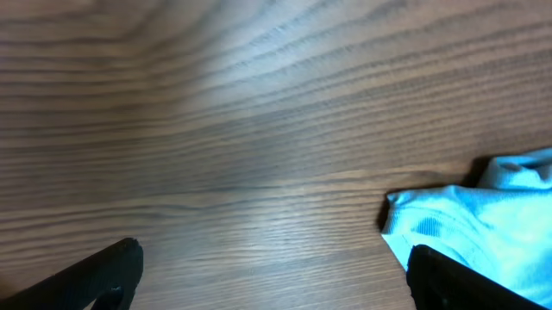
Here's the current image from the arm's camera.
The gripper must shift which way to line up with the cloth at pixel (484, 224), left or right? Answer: right
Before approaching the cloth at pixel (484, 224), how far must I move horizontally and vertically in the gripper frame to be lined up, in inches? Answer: 7.2 right, 3.6 down
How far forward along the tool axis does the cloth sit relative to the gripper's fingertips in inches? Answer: 4.9
